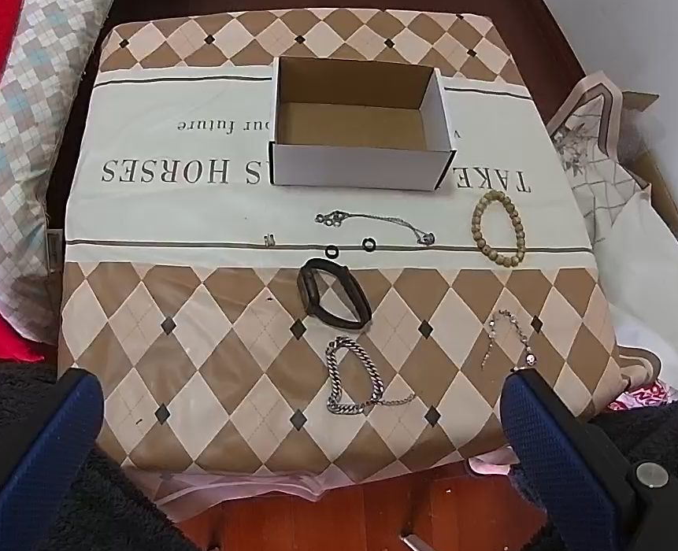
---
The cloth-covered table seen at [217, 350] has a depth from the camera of 420mm.
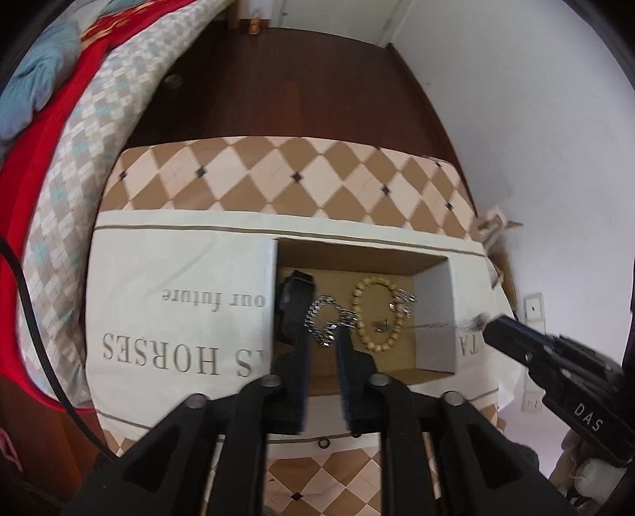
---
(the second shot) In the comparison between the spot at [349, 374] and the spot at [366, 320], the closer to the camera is the spot at [349, 374].
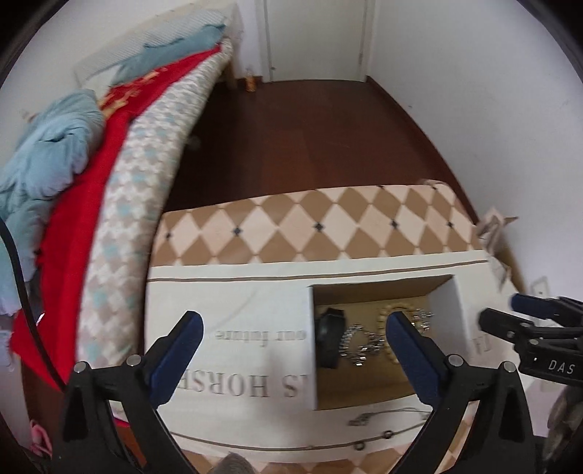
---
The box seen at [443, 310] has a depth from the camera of 226mm.
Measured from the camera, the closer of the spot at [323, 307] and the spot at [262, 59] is the spot at [323, 307].
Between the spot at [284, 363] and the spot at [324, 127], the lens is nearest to the spot at [284, 363].
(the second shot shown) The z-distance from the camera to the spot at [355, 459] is 214mm.
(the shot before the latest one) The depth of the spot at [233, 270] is 238mm.
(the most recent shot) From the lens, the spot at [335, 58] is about 1378mm away.
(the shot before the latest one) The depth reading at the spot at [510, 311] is 642mm.
